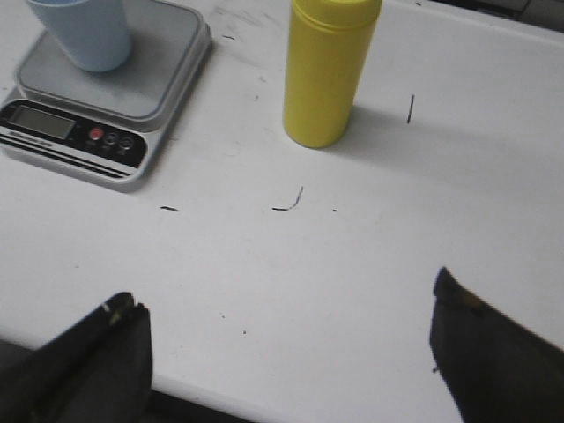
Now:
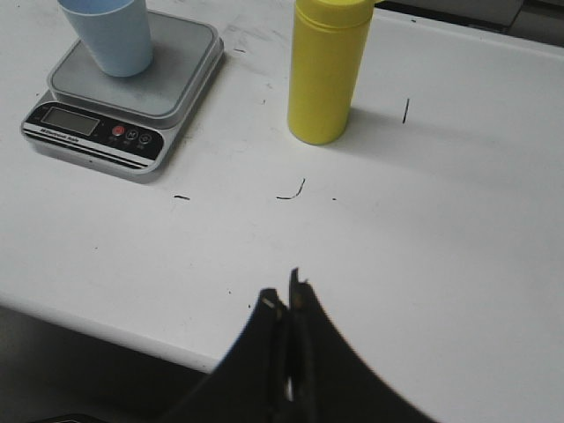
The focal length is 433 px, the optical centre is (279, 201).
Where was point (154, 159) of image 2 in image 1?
[137, 166]
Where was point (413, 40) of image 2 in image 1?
[418, 26]
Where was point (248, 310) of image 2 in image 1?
[242, 337]
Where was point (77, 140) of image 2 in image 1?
[50, 145]
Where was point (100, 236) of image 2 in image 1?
[79, 254]
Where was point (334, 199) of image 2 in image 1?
[334, 210]
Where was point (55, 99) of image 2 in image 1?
[23, 96]
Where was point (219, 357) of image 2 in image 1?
[213, 388]
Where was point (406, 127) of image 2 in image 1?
[411, 128]
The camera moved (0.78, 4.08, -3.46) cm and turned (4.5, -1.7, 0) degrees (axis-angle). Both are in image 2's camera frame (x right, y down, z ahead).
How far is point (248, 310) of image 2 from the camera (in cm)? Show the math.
Match in image 1: (242, 337)
Lens distortion: small
Without the rotation = (242, 337) rotated by (-4.5, 1.7, 0) degrees = (254, 375)
Disparity in y = 375 − 310 = 65 px
Pixels from centre = 375 − 201 = 174 px
Depth = (focal length × move down − pixels from centre × move ahead) / disparity = (433 × 4.08 − 174 × (-3.46)) / 65 = (1766.64 − (-602.04)) / 65 = 2368.68 / 65 = 36.4 cm
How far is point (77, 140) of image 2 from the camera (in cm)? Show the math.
Match in image 1: (50, 145)
Lens distortion: small
Without the rotation = (50, 145) rotated by (-4.5, 1.7, 0) degrees = (68, 180)
Disparity in y = 180 − 140 = 40 px
Pixels from centre = 180 − 201 = -21 px
Depth = (focal length × move down − pixels from centre × move ahead) / disparity = (433 × 4.08 − (-21) × (-3.46)) / 40 = (1766.64 − 72.66) / 40 = 1693.98 / 40 = 42.3 cm
